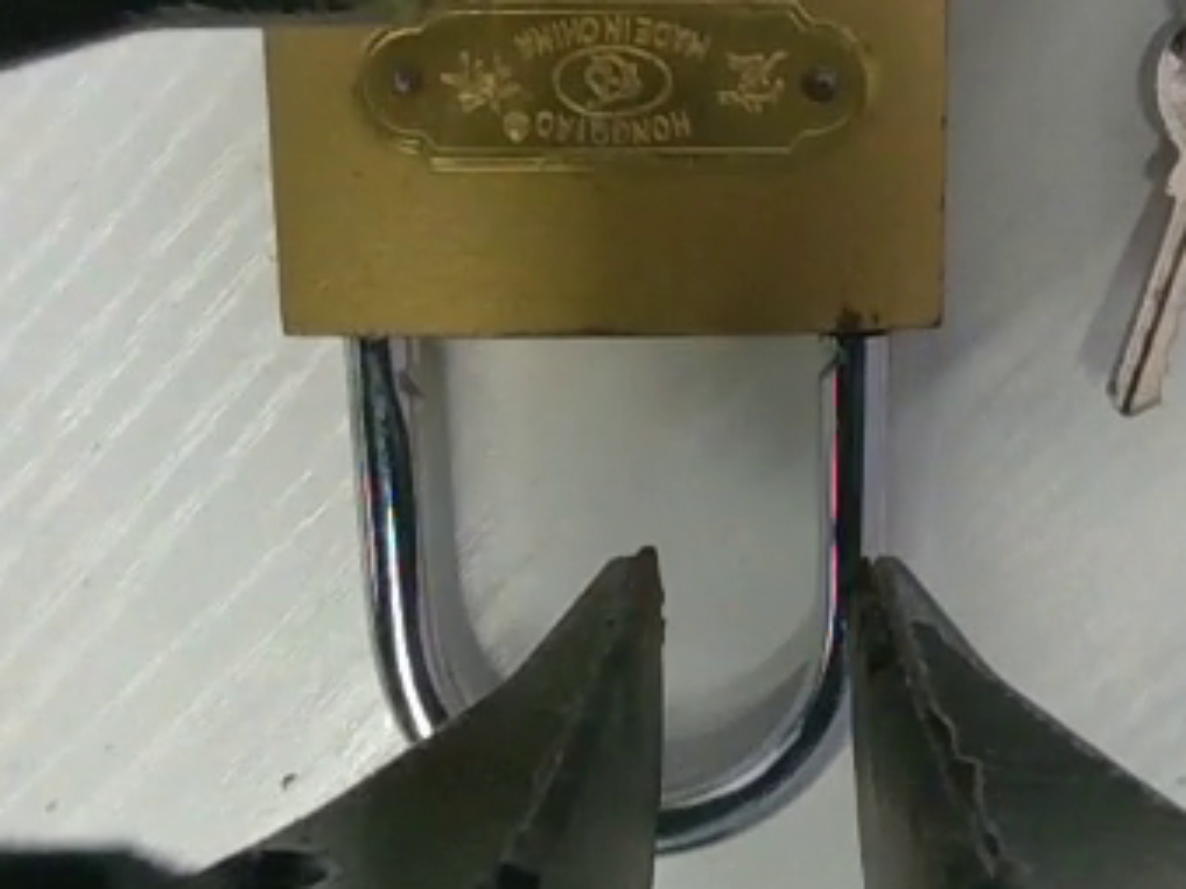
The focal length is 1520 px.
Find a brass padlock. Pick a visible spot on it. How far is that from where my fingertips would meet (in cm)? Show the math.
Where the fingertips would meet: at (752, 582), depth ≈ 15.0 cm
Brass padlock: at (627, 152), depth ≈ 14.3 cm
Forward = object depth − fingertip depth = 14.3 − 15.0 = -0.7 cm
Right of the fingertips ≈ -1.2 cm
Down from the fingertips ≈ -4.1 cm
Distance = √(forward² + right² + down²) = √((-0.7)² + (-1.2)² + (-4.1)²) = 4.3 cm
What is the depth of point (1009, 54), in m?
0.160
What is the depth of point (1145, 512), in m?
0.170
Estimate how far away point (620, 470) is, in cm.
16.7
